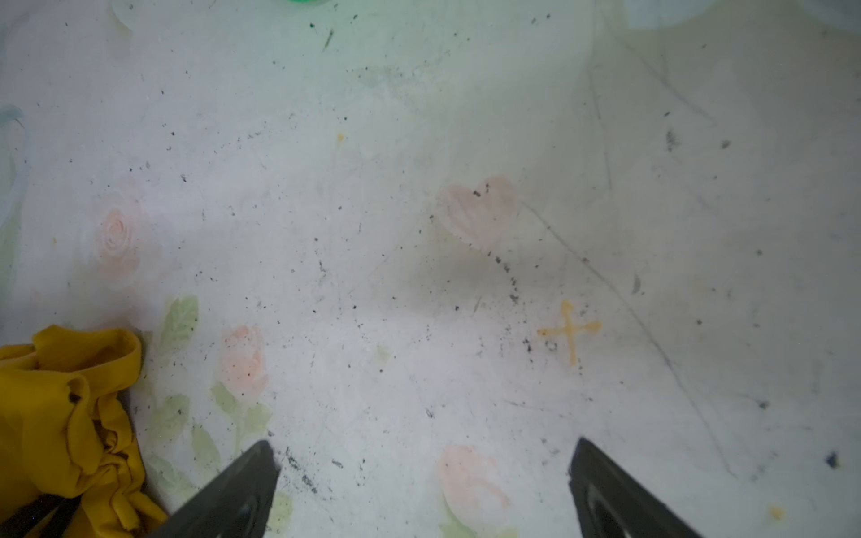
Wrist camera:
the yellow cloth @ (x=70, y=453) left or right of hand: left
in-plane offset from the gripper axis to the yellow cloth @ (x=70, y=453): 23 cm left; 9 cm down
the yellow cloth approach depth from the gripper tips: 7 cm
